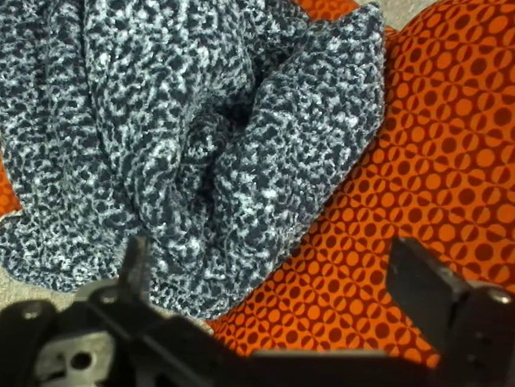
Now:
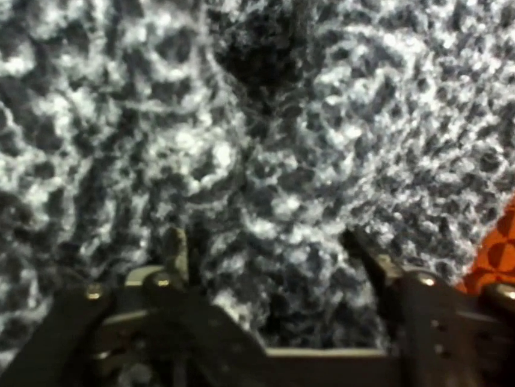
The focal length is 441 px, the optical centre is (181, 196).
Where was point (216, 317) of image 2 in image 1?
on the gripper
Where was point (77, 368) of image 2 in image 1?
on the gripper
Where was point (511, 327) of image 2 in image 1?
on the gripper
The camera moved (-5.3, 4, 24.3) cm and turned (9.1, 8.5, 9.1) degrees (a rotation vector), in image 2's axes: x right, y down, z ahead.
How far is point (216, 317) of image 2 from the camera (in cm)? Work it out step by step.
Same point in image 1: it moves with the camera, so can't triangulate
Depth ≈ 9.9 cm
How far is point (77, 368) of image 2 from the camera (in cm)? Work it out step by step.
Same point in image 1: it moves with the camera, so can't triangulate
Depth ≈ 9.4 cm
